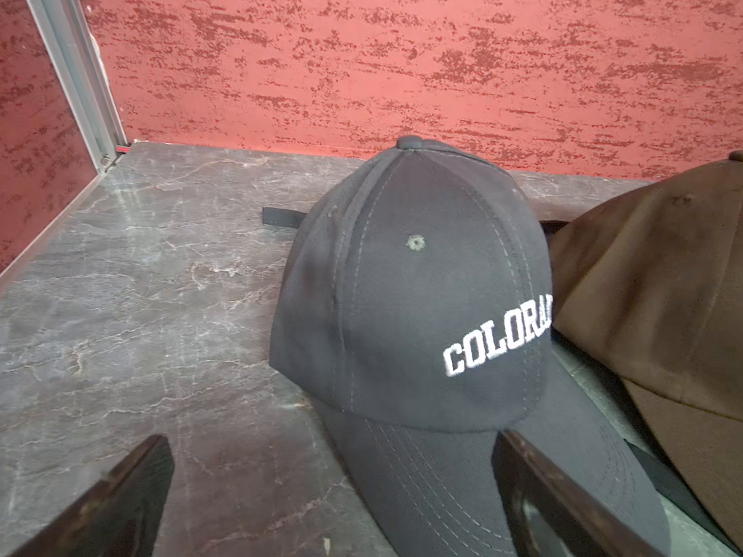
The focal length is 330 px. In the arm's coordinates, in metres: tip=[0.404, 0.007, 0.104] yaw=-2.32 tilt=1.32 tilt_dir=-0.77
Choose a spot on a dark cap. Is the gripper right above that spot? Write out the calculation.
Dark cap: pixel (412, 332)
Going straight down, the gripper lands at: (315, 531)
Error right in the image ≈ 0.038 m
Error up in the image ≈ 0.053 m
Image right, in the arm's axes = (cos(yaw), sin(yaw)) = (cos(-2.32), sin(-2.32)) = (-0.681, -0.732)
Image up, in the arm's axes = (-sin(yaw), cos(yaw)) = (0.732, -0.681)
Move = error right × image right + error up × image up = 0.038 × (-0.681, -0.732) + 0.053 × (0.732, -0.681) = (0.013, -0.064) m
Goal = tip + move = (0.404, 0.007) + (0.013, -0.064) = (0.417, -0.057) m
Distance to move = √(0.013² + (-0.064)²) = 0.065 m
Lined up (within 0.02 m)? 0.065 ≥ 0.02, so no
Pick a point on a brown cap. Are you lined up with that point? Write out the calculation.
Brown cap: pixel (679, 267)
Going straight down, the gripper lands at: (315, 531)
Error right in the image ≈ 0.191 m
Error up in the image ≈ 0.094 m
Image right, in the arm's axes = (cos(yaw), sin(yaw)) = (cos(-2.32), sin(-2.32)) = (-0.681, -0.732)
Image up, in the arm's axes = (-sin(yaw), cos(yaw)) = (0.732, -0.681)
Move = error right × image right + error up × image up = 0.191 × (-0.681, -0.732) + 0.094 × (0.732, -0.681) = (-0.061, -0.204) m
Goal = tip + move = (0.404, 0.007) + (-0.061, -0.204) = (0.343, -0.197) m
Distance to move = √((-0.061)² + (-0.204)²) = 0.213 m
Lined up (within 0.02 m)? 0.213 ≥ 0.02, so no
